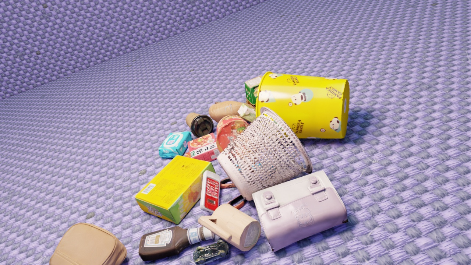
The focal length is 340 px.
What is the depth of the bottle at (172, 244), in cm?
88.6
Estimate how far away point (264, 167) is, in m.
1.04
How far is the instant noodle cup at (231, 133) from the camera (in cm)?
115.6
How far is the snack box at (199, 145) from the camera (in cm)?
120.3
